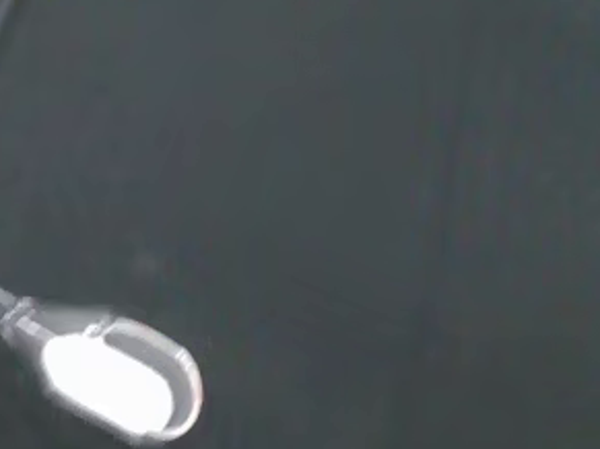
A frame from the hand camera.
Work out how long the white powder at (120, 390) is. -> 2.0 inches
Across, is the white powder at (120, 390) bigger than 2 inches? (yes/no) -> No
